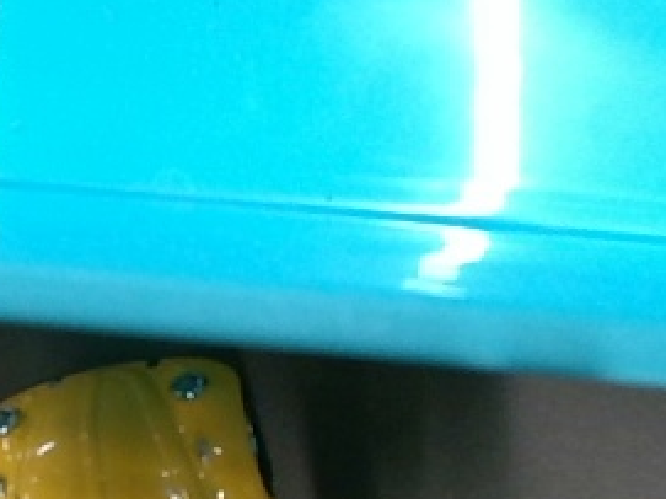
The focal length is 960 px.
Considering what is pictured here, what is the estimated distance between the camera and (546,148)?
0.160 m

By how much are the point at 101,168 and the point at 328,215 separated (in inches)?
1.53

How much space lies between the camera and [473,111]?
0.526ft

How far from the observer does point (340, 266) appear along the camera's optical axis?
0.405 feet

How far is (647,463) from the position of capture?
16.3 centimetres

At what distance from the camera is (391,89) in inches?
6.32

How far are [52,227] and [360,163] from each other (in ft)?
0.169

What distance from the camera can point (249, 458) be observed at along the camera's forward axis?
0.150 metres

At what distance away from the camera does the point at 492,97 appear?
16.1 cm

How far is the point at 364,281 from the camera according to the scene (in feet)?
0.352

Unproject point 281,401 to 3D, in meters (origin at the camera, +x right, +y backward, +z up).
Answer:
(-0.009, -0.165, -0.027)

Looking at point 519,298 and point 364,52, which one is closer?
point 519,298

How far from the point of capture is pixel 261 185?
0.161 meters

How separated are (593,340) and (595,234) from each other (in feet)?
0.224

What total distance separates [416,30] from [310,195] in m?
0.031

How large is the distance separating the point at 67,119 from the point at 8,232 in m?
0.030

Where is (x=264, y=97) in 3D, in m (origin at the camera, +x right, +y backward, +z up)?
(-0.012, -0.161, 0.025)

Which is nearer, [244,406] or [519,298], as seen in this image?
[519,298]

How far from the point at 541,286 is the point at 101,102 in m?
0.079

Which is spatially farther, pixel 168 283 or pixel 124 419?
pixel 124 419

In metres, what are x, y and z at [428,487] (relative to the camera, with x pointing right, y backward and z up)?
(0.016, -0.164, -0.041)
